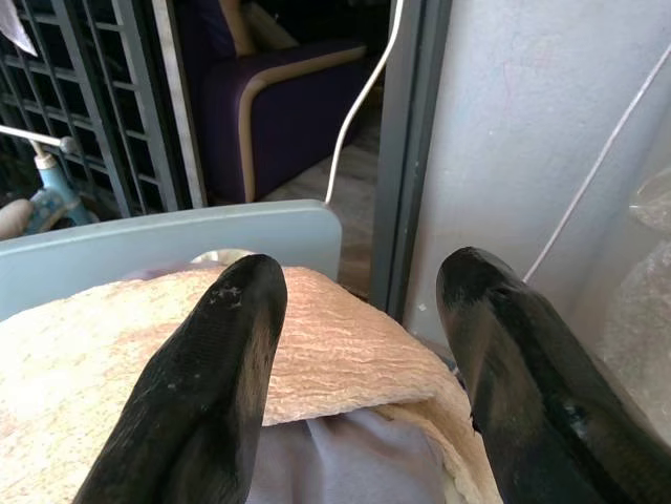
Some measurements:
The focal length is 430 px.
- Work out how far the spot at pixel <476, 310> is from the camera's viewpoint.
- 8.1cm
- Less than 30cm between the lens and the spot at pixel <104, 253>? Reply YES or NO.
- NO
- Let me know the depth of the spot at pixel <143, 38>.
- 102.4cm
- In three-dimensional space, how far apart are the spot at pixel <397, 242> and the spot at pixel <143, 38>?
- 79.1cm
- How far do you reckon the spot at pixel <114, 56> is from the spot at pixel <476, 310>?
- 127.2cm
